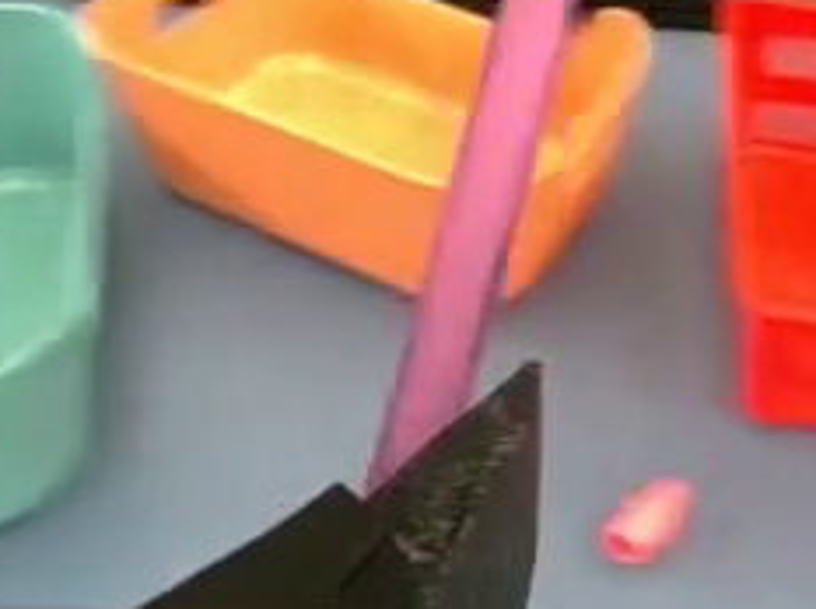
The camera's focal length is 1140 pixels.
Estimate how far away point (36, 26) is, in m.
0.334
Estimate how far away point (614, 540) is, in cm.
27.4
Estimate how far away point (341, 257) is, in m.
0.334
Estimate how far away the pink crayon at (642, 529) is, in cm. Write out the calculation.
Real size ≈ 2.6 cm
Edges: (615, 557), (689, 483)
Size in pixels = √((689 − 615)² + (557 − 483)²) = 105 px
Distance = focal length × real size ÷ size in pixels = 1140 × 2.6 ÷ 105 = 28.2 cm
